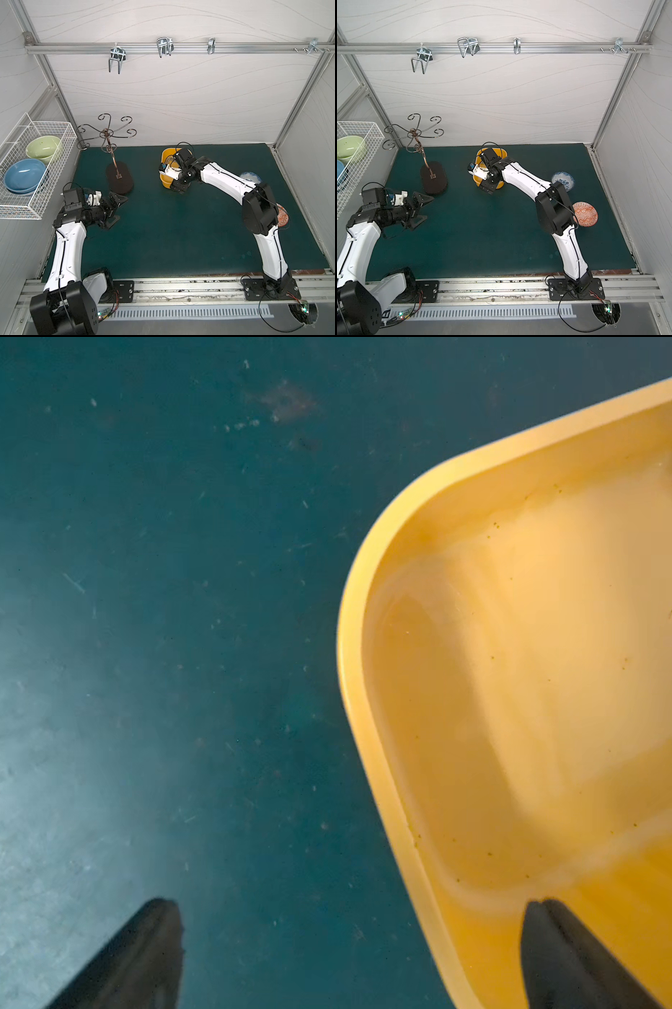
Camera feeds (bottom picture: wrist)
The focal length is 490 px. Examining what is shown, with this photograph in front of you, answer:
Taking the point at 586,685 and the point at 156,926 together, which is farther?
the point at 586,685

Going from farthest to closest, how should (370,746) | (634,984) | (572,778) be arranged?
(572,778) → (370,746) → (634,984)

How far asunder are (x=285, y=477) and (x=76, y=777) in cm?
13.1

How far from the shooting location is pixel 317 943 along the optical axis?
19.1 cm

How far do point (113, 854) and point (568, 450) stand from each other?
19.7 cm

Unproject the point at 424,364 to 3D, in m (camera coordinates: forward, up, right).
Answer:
(0.201, 0.121, 0.037)

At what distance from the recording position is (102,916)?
175mm

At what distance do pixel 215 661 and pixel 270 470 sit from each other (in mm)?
73

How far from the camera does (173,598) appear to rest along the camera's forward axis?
0.597ft

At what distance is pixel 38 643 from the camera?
6.82 inches

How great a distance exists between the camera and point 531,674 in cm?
20.2

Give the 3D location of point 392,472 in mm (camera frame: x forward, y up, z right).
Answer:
(198, 77, 23)

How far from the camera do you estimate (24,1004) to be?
17.0 cm

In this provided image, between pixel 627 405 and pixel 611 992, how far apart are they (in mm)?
138

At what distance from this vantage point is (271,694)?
18.9 cm

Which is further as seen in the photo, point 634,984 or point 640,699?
point 640,699

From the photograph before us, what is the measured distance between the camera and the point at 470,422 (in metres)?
0.205

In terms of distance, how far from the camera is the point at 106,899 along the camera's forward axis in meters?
0.176

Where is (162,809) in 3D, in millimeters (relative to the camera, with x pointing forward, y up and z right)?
(180, -47, -65)

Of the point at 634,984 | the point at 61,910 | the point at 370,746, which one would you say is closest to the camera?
the point at 634,984

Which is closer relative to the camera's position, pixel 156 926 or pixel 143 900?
pixel 156 926

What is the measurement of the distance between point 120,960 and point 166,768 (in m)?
0.108

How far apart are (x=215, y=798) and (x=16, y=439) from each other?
0.142 m
